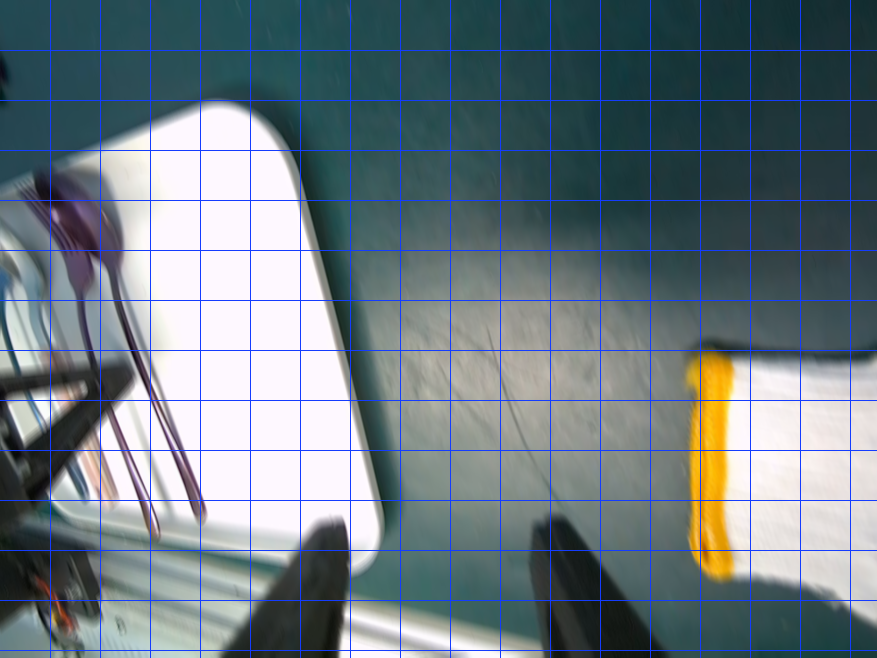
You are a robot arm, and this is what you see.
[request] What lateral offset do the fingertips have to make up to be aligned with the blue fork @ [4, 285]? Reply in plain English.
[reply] The horizontal offset in the image from the tool tip to the blue fork @ [4, 285] is 0.298 m left.
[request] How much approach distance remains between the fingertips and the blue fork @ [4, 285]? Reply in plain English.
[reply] Projected onto the approach axis, the distance from the fingertips to the blue fork @ [4, 285] comes to 0.213 m.
